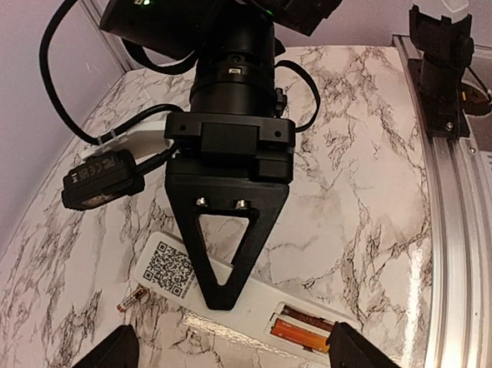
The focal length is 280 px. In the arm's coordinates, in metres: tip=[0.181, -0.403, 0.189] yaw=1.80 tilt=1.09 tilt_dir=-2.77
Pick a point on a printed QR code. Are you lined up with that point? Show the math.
Printed QR code: pixel (170, 269)
Where the gripper would land if lowered vertically: (286, 363)
Error right in the image ≈ -0.048 m
Error up in the image ≈ 0.048 m
Image right, in the arm's axes = (cos(yaw), sin(yaw)) = (cos(1.80), sin(1.80)) = (-0.227, 0.974)
Image up, in the arm's axes = (-sin(yaw), cos(yaw)) = (-0.974, -0.227)
Move = error right * image right + error up * image up = -0.048 * (-0.227, 0.974) + 0.048 * (-0.974, -0.227) = (-0.036, -0.058) m
Target = tip + move = (0.181, -0.403) + (-0.036, -0.058) = (0.145, -0.461) m
Length of the move = sqrt((-0.036)^2 + (-0.058)^2) = 0.068 m
Lined up (within 0.02 m)? 0.068 >= 0.02, so no
